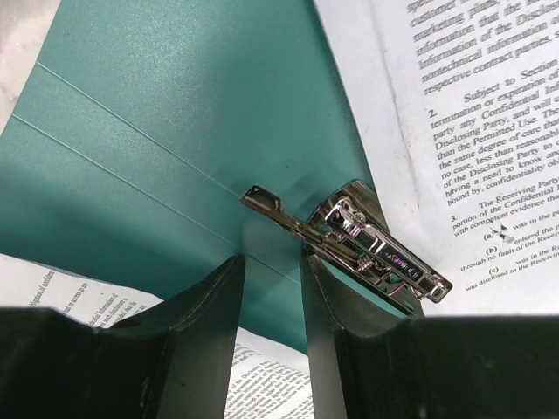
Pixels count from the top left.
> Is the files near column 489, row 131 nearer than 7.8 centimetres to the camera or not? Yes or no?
No.
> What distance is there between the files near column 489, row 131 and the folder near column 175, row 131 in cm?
~11.2 centimetres
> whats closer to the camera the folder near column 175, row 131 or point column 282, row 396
the folder near column 175, row 131
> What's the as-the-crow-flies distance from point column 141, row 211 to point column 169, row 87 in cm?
5.1 centimetres or so.
